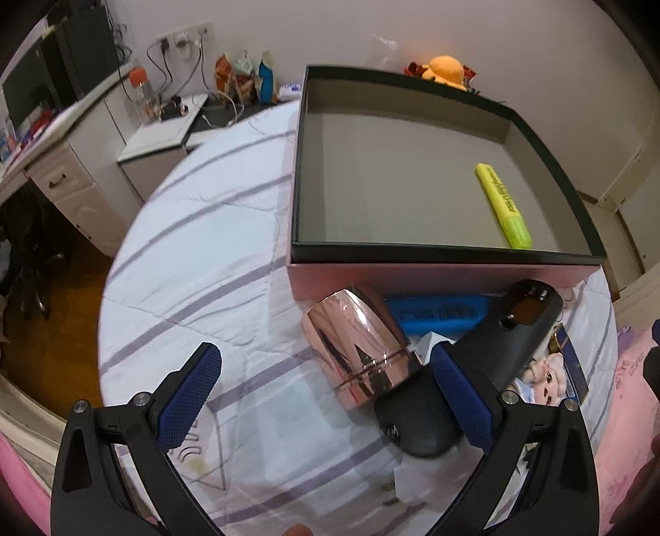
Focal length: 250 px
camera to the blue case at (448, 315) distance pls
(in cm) About 14.6 cm
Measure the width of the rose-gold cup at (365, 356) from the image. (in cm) About 4.3 cm
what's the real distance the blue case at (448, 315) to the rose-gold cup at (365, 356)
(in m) About 0.072 m
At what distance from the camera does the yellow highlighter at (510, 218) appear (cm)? About 17.6 cm
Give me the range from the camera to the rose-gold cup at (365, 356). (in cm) About 10.8 cm
